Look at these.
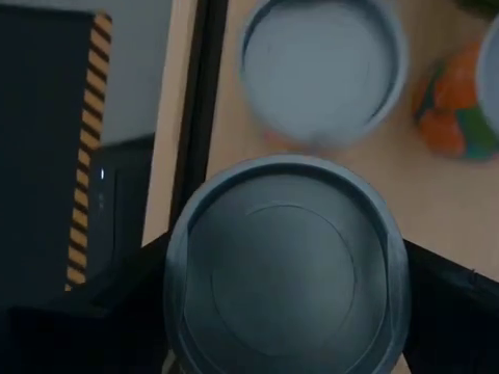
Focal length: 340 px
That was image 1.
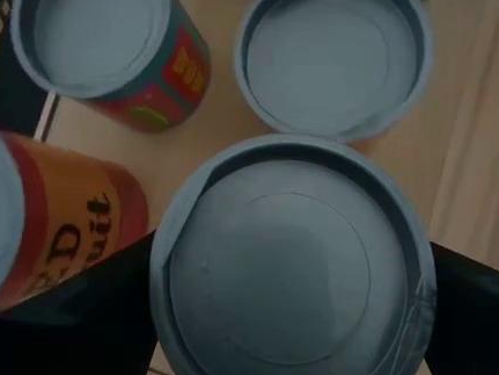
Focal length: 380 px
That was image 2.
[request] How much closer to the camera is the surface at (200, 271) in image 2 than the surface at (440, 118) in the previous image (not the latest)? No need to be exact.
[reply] 6 centimeters
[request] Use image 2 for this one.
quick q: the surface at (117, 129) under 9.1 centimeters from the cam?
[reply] Nope
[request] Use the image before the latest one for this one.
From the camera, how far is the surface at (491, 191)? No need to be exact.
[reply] 17 centimeters
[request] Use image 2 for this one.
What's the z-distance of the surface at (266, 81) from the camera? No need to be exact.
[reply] 13 centimeters
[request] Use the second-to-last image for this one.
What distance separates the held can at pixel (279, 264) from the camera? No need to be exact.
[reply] 9 centimeters
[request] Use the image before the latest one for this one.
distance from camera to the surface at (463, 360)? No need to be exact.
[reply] 6 centimeters
